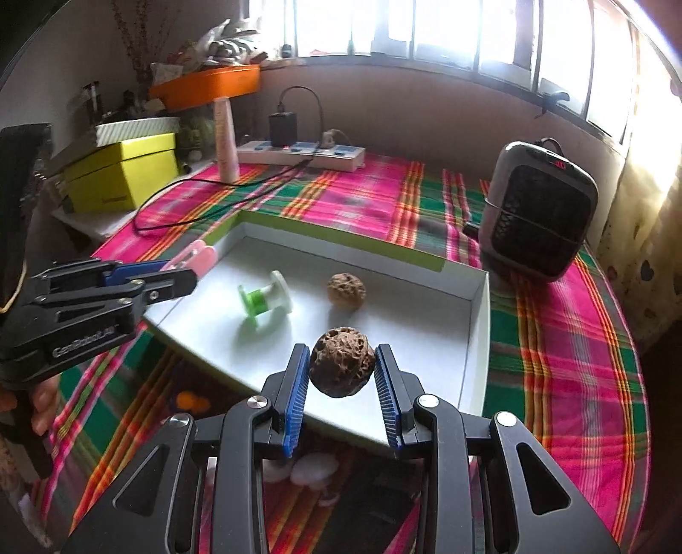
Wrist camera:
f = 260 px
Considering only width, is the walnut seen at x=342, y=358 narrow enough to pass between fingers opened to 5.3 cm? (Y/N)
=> Y.
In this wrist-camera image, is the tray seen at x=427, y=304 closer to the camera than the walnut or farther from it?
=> Farther.
